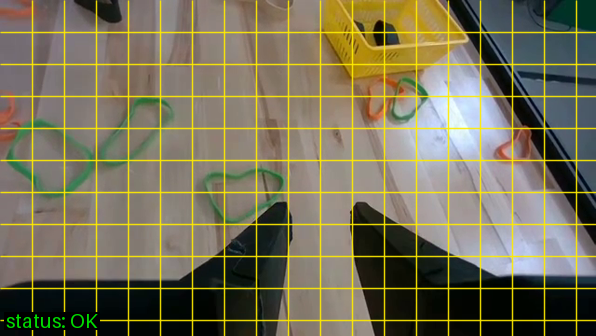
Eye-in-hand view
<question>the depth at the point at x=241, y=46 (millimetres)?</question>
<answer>334 mm or so.</answer>
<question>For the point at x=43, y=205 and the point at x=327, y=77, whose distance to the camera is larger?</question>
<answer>The point at x=327, y=77 lies farther out.</answer>
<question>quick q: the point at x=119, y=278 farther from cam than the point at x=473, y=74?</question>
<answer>No.</answer>
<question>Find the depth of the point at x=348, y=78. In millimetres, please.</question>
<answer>About 355 mm from the camera.</answer>
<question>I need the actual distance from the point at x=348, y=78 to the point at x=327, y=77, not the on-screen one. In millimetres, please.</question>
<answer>26 mm or so.</answer>
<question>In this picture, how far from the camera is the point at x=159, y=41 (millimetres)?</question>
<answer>I'd say 308 mm.</answer>
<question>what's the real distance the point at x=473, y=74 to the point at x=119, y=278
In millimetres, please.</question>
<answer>They're about 482 mm apart.</answer>
